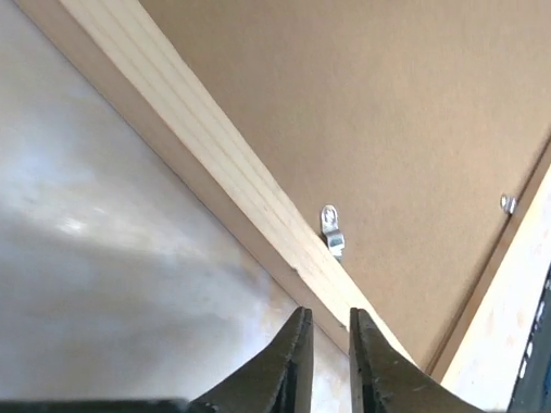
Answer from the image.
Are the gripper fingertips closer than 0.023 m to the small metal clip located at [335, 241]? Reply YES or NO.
NO
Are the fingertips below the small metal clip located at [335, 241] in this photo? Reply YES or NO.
YES
